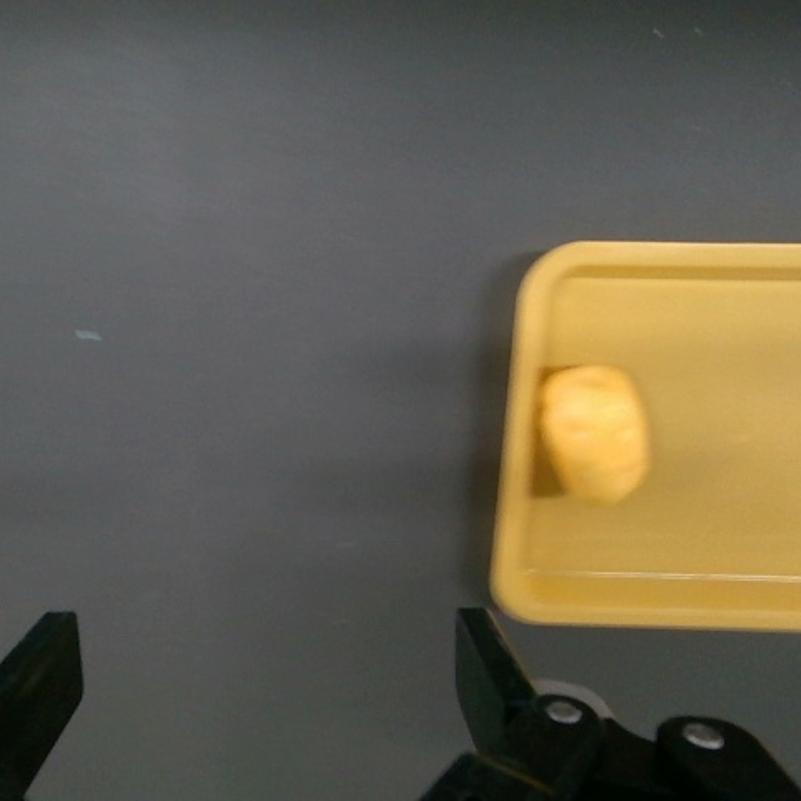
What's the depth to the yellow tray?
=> Estimated at 16.4 in.
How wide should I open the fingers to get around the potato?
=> That'd be about 2.3 in.
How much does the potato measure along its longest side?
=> Probably 3.4 in.
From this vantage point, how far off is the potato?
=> Around 14.9 in.
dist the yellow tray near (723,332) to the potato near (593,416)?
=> About 4.7 in apart.
